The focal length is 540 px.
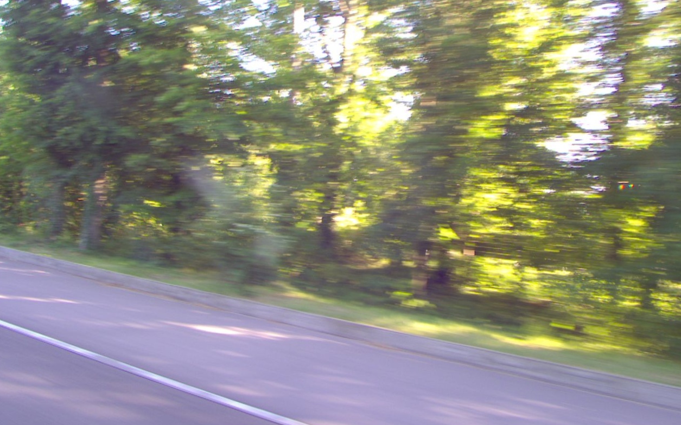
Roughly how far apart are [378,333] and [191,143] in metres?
9.60

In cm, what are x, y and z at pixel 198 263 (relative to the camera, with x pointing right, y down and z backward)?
(-393, 136, -1466)

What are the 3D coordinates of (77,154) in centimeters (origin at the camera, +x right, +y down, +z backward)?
(-816, -173, -1666)

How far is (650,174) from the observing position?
9.06 metres

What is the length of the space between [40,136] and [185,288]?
9848mm

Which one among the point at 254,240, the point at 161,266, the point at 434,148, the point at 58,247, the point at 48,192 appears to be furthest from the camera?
the point at 48,192

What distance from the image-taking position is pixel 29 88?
1691 cm

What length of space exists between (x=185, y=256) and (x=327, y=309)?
16.8ft

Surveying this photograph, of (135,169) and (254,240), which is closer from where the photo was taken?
(254,240)

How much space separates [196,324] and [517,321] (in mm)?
8044

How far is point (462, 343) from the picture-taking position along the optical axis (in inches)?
358

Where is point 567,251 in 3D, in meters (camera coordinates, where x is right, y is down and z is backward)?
(6.96, 1.19, -16.50)

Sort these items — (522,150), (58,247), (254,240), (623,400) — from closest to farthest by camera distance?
(623,400) < (522,150) < (254,240) < (58,247)

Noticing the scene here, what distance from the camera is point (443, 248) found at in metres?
19.5

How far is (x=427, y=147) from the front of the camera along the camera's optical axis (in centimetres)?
1156

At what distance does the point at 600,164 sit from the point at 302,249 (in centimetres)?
958

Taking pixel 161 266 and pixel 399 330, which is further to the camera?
pixel 161 266

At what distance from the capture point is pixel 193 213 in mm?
16131

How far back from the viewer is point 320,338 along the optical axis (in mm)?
9457

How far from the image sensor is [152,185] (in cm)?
1738

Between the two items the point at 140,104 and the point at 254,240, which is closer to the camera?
the point at 254,240

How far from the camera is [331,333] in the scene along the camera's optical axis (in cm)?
1003

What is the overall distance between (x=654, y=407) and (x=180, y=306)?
8854mm
